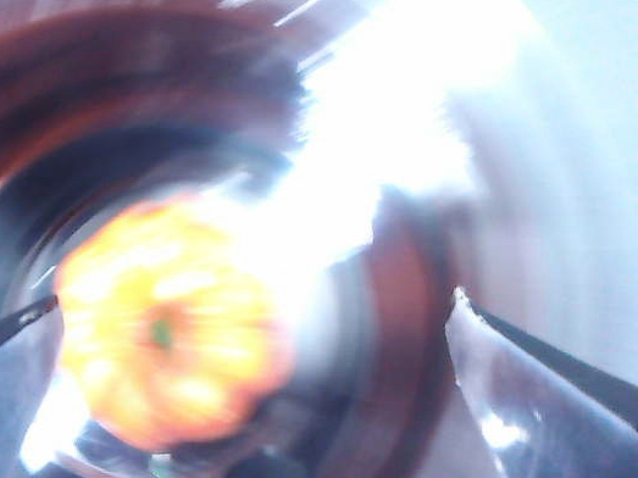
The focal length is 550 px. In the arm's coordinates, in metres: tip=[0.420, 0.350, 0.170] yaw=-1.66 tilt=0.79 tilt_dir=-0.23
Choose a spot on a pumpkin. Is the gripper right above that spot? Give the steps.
Pumpkin: pixel (168, 321)
Spot straight below the gripper: (235, 340)
Error right in the picture ≈ -0.022 m
Error up in the picture ≈ 0.005 m
Picture right, in the arm's axes = (cos(yaw), sin(yaw)) = (cos(-1.66), sin(-1.66)) = (-0.089, -0.996)
Picture up, in the arm's axes = (-sin(yaw), cos(yaw)) = (0.996, -0.089)
Move = error right × picture right + error up × picture up = -0.022 × (-0.089, -0.996) + 0.005 × (0.996, -0.089) = (0.007, 0.021) m
New position = tip + move = (0.420, 0.350) + (0.007, 0.021) = (0.427, 0.371) m
Length of the move = √(0.007² + 0.021²) = 0.022 m
Lined up (within 0.02 m)? 0.022 ≥ 0.02, so no
